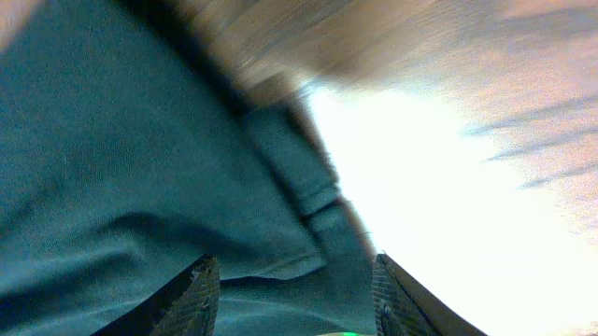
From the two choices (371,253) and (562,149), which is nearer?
(562,149)

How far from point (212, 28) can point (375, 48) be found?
54mm

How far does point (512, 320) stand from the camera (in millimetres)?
162

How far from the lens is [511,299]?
0.504 ft

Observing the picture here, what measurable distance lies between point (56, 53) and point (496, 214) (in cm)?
18.3

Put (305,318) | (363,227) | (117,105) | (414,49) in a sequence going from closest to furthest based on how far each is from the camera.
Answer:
(414,49) → (117,105) → (363,227) → (305,318)

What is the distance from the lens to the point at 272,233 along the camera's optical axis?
14.2 centimetres

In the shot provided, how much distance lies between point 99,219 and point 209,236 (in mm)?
53

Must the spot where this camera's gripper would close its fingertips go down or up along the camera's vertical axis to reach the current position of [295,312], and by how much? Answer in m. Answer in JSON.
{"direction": "down", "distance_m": 0.044}

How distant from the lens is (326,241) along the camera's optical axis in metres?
0.144

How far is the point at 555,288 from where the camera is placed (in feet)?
0.480

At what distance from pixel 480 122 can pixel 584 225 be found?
0.229ft

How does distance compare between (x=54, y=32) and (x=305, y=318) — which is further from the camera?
(x=305, y=318)

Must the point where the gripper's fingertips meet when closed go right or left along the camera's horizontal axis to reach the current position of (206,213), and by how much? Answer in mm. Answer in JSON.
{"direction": "left", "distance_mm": 41}

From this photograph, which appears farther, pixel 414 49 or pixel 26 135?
pixel 26 135

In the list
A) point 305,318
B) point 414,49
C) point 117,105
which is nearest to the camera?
point 414,49

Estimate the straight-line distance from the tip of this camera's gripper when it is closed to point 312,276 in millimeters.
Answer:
63

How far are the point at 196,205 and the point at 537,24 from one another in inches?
5.56

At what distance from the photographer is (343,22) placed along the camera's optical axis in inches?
3.76

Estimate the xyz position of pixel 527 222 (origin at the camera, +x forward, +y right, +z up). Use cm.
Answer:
(12.8, 9.8, -2.4)

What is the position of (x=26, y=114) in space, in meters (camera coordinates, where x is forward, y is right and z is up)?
(0.123, -0.110, 0.021)

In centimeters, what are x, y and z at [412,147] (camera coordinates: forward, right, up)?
(11.6, 4.4, 0.7)

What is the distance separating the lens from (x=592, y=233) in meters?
0.127

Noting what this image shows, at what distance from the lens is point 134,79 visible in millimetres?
111

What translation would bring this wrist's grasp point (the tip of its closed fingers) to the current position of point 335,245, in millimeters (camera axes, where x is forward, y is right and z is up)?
(51, 19, -3)

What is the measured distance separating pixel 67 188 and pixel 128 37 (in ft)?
0.259

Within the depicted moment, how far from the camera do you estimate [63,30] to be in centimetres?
10.4
